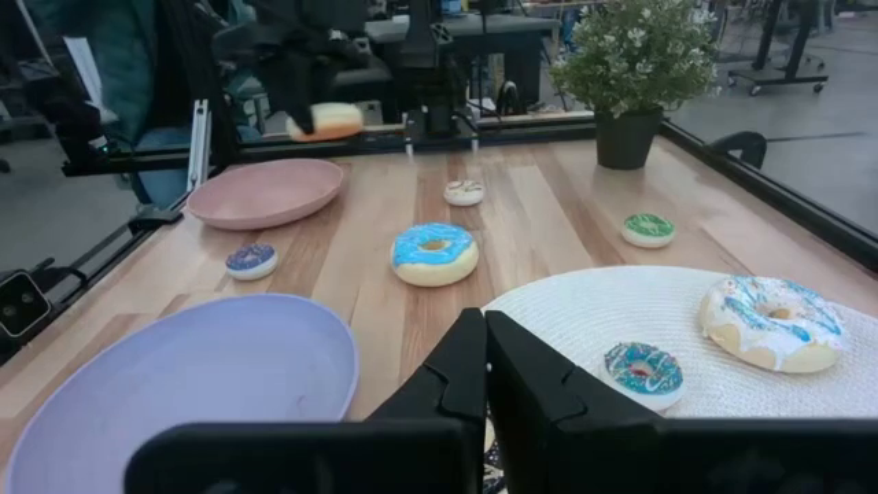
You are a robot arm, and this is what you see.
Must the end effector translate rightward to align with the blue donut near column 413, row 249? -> No
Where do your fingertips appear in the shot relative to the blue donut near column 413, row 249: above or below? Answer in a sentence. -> In the shot, the fingertips are below the blue donut near column 413, row 249.
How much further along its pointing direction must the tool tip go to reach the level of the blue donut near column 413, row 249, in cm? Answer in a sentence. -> For the fingertips to be even with the blue donut near column 413, row 249, the arm must advance 29.2 centimetres.
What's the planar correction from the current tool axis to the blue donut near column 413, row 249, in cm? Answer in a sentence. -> The alignment correction needed for the blue donut near column 413, row 249 in the gripper's own frame is 3.7 centimetres to the left and 8.6 centimetres down.
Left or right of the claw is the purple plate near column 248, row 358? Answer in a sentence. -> In this image, the purple plate near column 248, row 358 sits on the gripper's left.
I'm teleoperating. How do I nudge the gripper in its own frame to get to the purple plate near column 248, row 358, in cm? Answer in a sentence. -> In the end effector's frame, the offset from the fingertips to the purple plate near column 248, row 358 is 15.5 centimetres to the left, 13.5 centimetres down and 18.9 centimetres forward.
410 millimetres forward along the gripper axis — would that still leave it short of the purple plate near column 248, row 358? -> No
